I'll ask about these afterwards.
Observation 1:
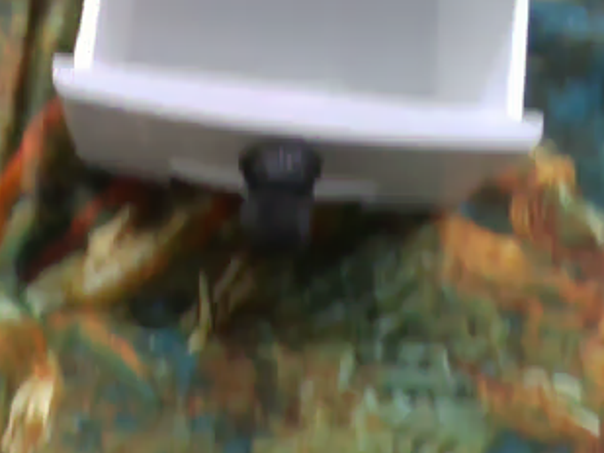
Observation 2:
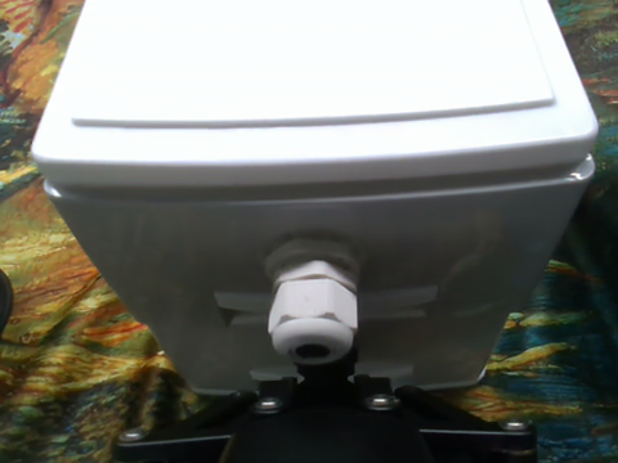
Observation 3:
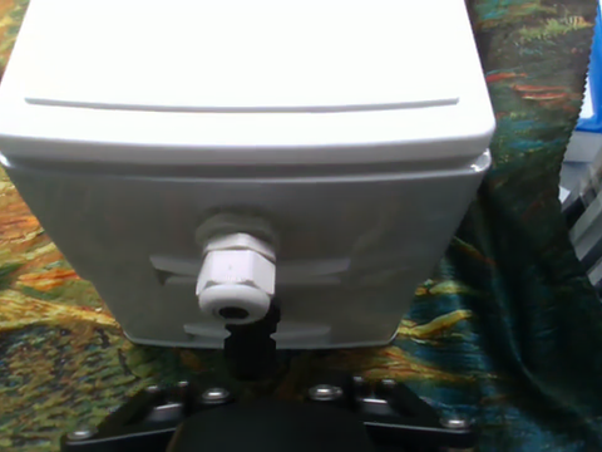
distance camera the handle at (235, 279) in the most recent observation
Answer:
0.193 metres
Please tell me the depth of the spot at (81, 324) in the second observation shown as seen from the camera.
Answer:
0.365 metres
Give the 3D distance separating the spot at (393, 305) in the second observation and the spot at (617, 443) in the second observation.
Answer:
0.174 metres
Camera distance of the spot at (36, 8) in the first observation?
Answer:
0.401 metres
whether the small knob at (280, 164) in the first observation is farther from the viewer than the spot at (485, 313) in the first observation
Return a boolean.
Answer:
false
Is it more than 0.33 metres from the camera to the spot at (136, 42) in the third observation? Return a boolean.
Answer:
false
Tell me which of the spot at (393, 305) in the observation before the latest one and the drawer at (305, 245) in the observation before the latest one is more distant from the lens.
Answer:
the spot at (393, 305) in the observation before the latest one
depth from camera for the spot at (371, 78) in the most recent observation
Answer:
0.196 metres
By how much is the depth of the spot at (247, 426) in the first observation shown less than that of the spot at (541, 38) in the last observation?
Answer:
0.099 metres
